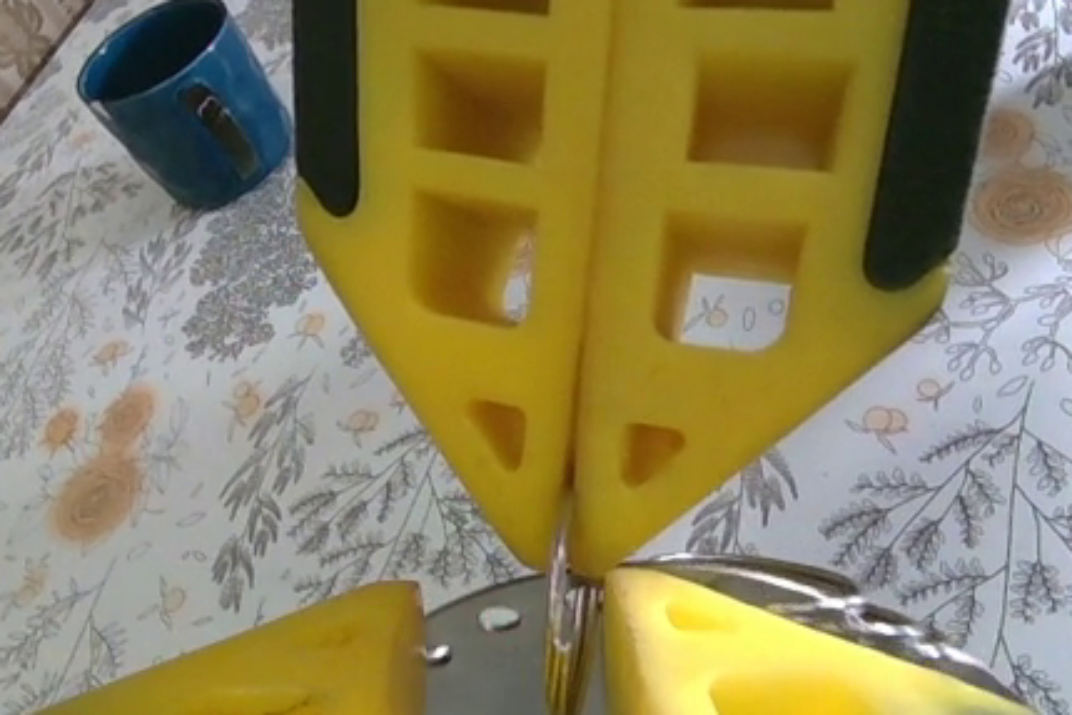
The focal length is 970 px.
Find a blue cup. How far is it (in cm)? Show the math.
Position in the image: (178, 85)
Endpoints: (127, 150), (255, 59)
Span in pixels = sqrt((255 - 127)**2 + (150 - 59)**2) = 157 px
Real span ~ 8.2 cm
Depth = focal length * real span / span in pixels = 970 * 8.2 / 157 = 50.7 cm
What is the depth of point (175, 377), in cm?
46.3
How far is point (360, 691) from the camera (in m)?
0.071
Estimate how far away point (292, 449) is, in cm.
40.8
